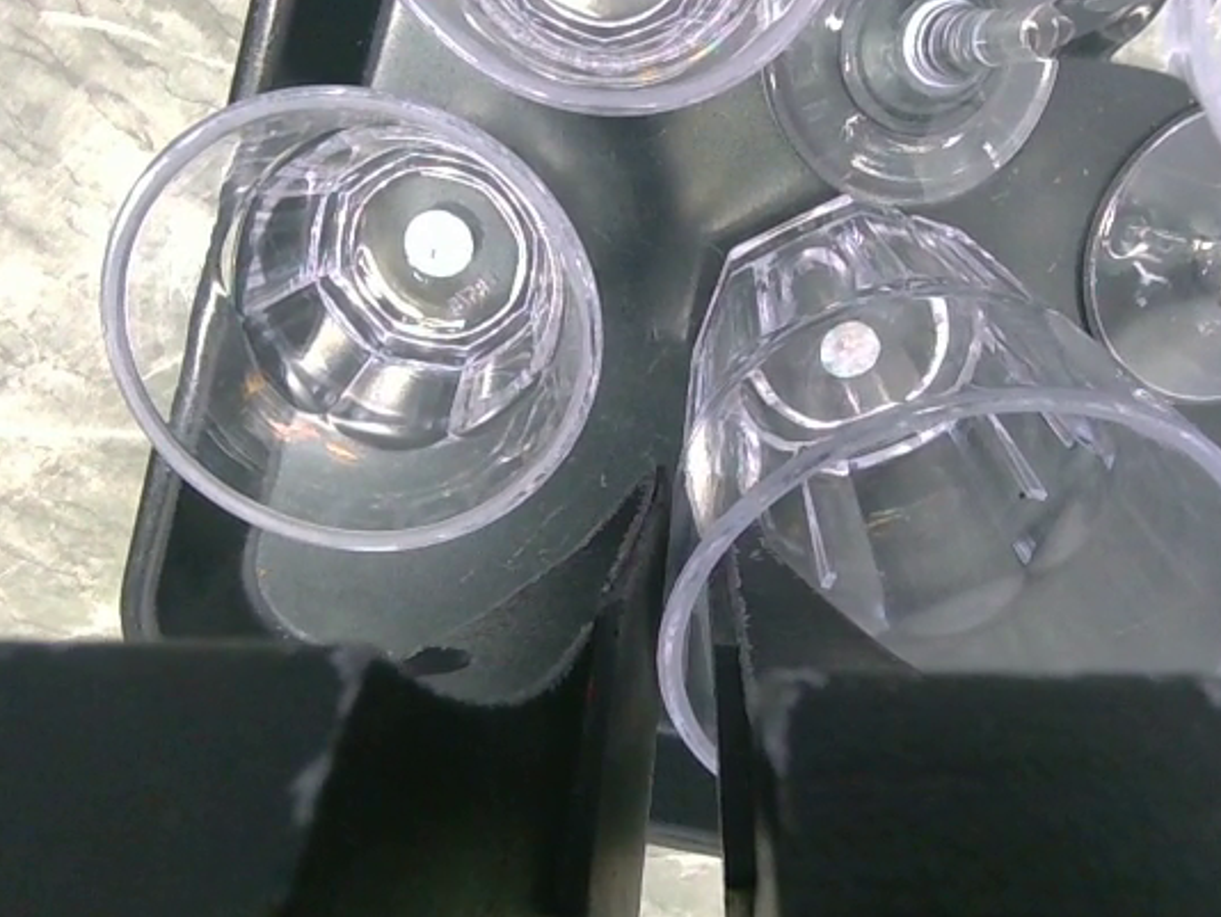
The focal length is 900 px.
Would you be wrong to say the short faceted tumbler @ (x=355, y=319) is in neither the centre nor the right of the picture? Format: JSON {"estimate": "no"}
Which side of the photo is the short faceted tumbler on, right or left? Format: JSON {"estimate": "left"}
